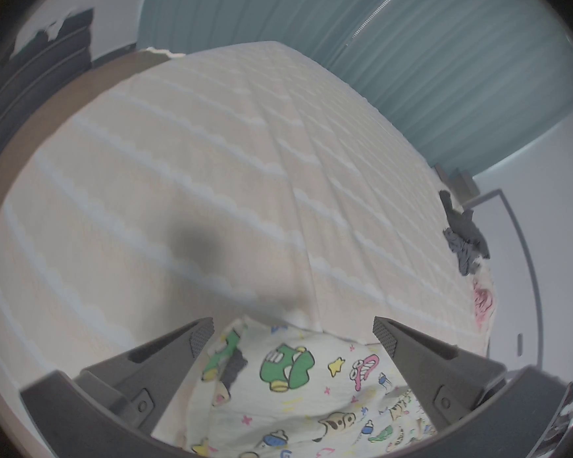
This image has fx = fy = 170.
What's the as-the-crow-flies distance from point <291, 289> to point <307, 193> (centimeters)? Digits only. 13.3
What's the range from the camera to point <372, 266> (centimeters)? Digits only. 24.3
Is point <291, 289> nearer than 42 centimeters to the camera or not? yes
